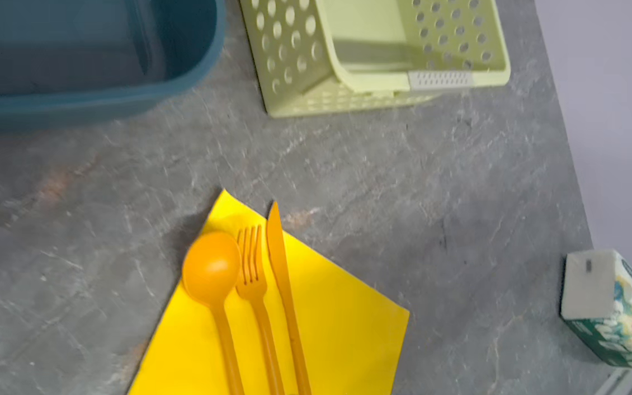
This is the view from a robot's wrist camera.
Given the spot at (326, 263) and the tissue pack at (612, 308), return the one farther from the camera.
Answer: tissue pack at (612, 308)
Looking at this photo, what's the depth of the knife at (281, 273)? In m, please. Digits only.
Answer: 0.270
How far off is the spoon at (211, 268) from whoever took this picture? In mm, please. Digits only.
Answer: 221
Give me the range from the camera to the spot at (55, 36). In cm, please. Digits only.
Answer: 19.5
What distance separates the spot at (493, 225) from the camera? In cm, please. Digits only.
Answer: 46.8
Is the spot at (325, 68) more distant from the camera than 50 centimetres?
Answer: no
